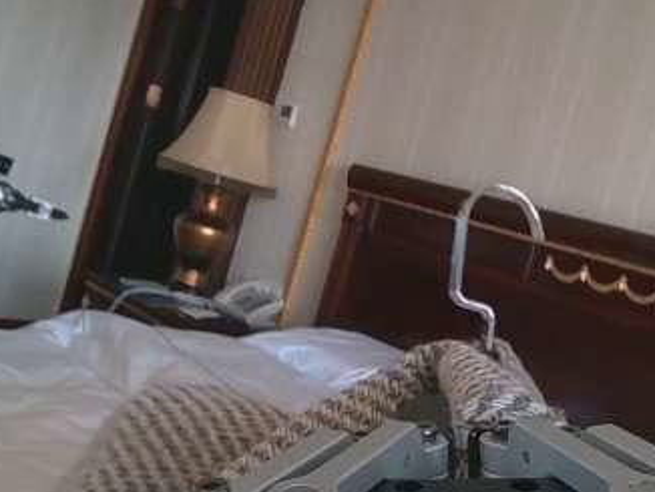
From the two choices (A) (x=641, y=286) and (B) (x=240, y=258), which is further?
(B) (x=240, y=258)

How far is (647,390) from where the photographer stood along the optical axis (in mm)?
1875

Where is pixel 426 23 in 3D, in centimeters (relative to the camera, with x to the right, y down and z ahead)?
(33.5, -74.4, 260.8)

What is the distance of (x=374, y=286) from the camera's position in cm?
253.0

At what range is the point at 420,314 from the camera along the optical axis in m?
2.39

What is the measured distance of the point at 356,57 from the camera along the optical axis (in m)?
2.79

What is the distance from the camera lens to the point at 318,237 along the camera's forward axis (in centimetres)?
281.0

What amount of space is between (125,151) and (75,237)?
0.49 meters

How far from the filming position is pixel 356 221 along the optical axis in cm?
258.6

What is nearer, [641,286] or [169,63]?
[641,286]

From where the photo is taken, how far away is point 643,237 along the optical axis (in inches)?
75.71

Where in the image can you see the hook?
[459, 264]

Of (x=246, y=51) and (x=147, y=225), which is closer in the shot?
(x=246, y=51)

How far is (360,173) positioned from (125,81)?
1774 millimetres

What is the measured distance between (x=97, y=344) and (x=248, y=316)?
82.4 cm

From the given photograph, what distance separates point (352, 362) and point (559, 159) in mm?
812

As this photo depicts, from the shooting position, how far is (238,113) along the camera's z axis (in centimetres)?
278.2

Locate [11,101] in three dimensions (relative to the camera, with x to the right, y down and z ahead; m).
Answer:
(-1.383, -0.639, 3.621)
